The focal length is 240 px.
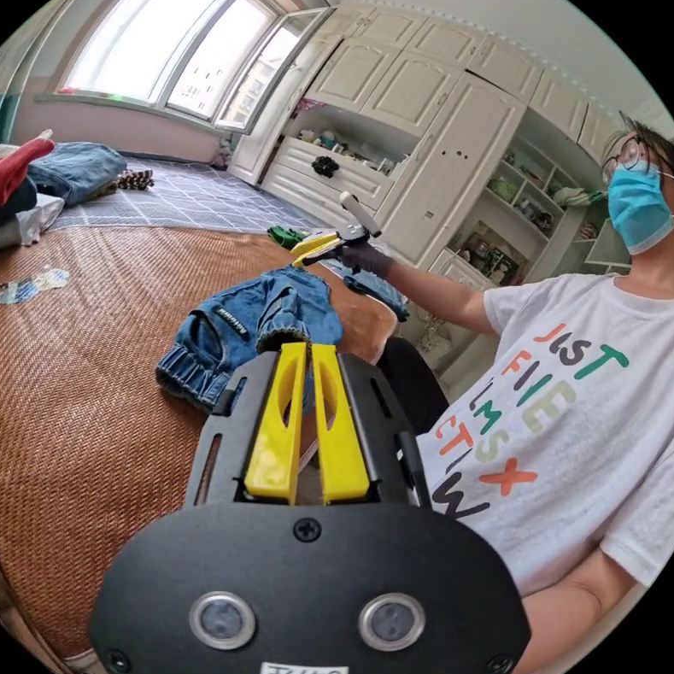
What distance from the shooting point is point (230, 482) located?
0.06 metres

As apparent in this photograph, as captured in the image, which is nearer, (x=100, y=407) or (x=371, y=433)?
(x=371, y=433)

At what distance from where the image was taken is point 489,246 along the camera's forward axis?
2220 millimetres

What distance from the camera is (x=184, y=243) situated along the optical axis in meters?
0.64

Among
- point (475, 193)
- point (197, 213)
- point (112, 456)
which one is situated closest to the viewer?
point (112, 456)

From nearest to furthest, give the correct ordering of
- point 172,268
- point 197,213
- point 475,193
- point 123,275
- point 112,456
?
point 112,456 → point 123,275 → point 172,268 → point 197,213 → point 475,193

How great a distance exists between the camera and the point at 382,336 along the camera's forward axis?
89.7cm

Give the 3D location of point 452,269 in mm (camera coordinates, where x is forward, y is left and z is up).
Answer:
(1776, -926, 535)

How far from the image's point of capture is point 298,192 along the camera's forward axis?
2046 mm

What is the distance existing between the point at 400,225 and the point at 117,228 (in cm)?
189.4

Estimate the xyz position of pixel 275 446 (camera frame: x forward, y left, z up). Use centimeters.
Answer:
(7.0, 1.9, -3.5)

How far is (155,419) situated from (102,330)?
0.607ft

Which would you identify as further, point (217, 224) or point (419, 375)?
point (217, 224)

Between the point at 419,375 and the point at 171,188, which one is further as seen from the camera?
the point at 171,188

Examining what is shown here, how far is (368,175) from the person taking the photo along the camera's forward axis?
5.911 ft

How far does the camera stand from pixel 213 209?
1.10 m

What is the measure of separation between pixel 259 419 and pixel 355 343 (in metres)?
0.67

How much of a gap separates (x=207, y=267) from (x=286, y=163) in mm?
2054

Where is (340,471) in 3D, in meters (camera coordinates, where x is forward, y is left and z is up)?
(0.065, -0.002, -0.040)

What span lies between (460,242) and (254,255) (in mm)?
2187

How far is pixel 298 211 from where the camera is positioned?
210.4cm

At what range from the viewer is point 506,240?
2169mm
